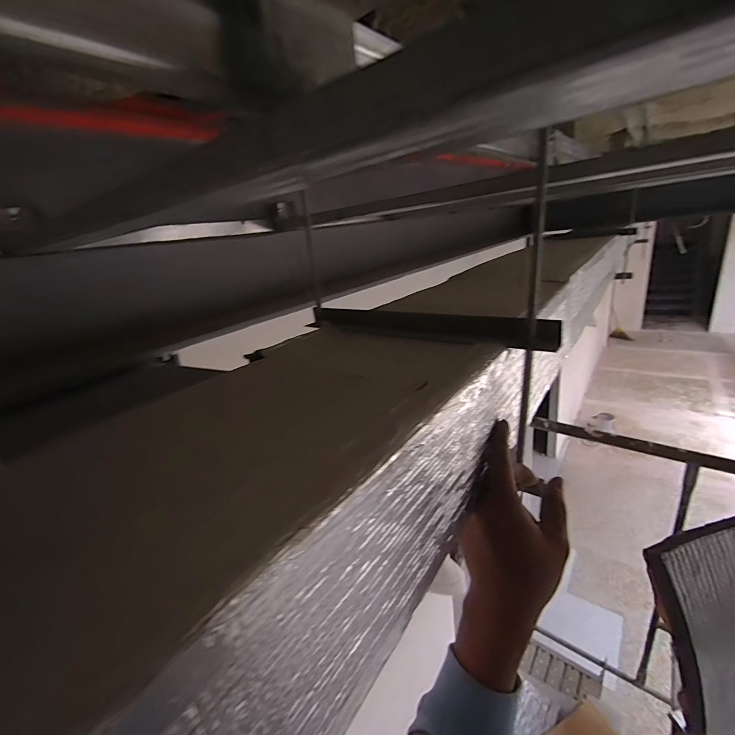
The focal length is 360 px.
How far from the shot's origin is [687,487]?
105.4 cm

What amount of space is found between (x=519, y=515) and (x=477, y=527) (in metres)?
0.04

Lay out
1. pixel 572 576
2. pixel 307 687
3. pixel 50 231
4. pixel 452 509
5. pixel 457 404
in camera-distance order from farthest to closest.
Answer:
pixel 572 576 > pixel 50 231 > pixel 452 509 > pixel 457 404 > pixel 307 687

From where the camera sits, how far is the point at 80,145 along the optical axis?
474 millimetres

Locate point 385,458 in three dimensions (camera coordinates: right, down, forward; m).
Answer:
(0.010, 0.048, 0.189)

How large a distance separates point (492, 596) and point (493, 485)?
0.294 ft

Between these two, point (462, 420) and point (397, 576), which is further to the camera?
point (462, 420)

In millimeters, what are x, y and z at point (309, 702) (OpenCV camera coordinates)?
(-27, 155, 166)

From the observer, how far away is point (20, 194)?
44.0 centimetres

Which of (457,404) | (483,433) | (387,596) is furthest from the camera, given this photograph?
(483,433)

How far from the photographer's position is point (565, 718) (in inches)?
50.69

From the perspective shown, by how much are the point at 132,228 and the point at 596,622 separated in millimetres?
2757

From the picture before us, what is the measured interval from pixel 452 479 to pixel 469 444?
3.5 centimetres

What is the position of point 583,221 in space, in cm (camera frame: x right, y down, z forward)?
(82.4, -55.7, 136.1)

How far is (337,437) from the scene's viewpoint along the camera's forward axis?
21.7cm

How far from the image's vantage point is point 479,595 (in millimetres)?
306

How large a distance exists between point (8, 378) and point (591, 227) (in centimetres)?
170.7

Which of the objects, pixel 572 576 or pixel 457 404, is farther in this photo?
pixel 572 576

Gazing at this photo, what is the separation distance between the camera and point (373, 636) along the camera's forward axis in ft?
0.67

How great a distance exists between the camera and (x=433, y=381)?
27.8cm

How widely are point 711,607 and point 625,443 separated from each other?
95.3 centimetres

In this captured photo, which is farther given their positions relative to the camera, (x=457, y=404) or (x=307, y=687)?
(x=457, y=404)

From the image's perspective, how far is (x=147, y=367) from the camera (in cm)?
52.0
